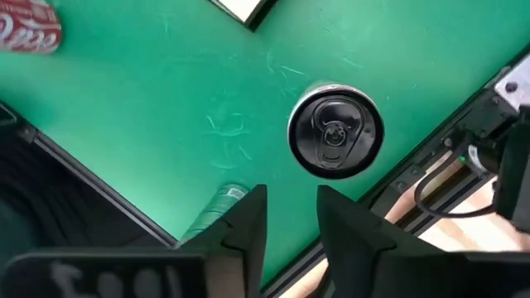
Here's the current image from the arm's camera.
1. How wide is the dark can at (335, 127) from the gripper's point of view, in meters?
0.057
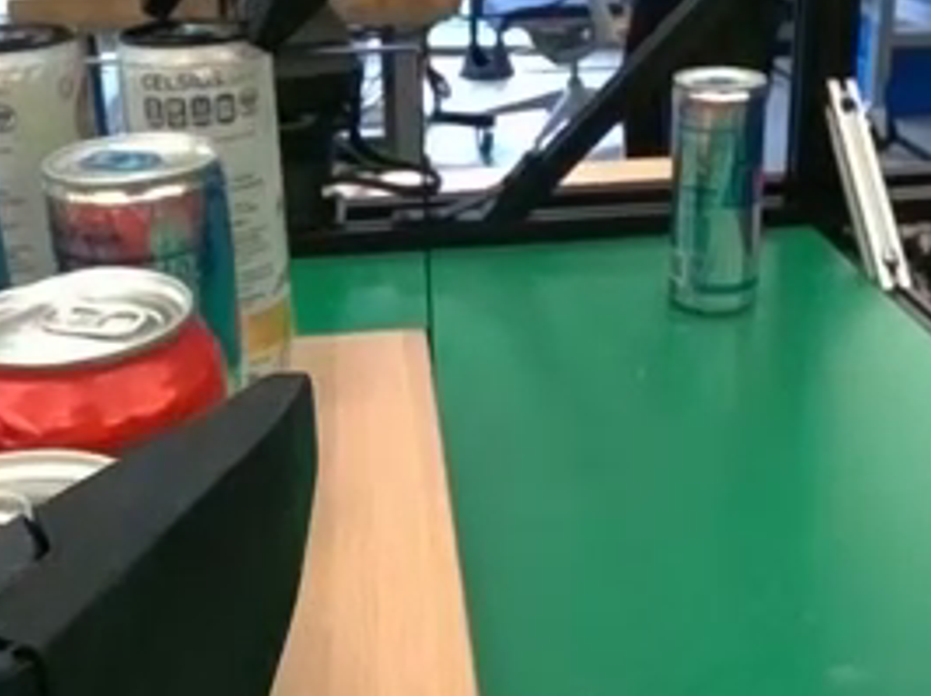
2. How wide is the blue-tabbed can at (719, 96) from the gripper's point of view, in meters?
0.052
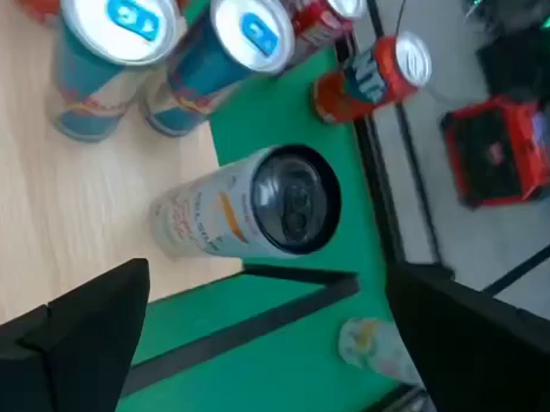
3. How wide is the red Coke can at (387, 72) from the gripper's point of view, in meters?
0.060
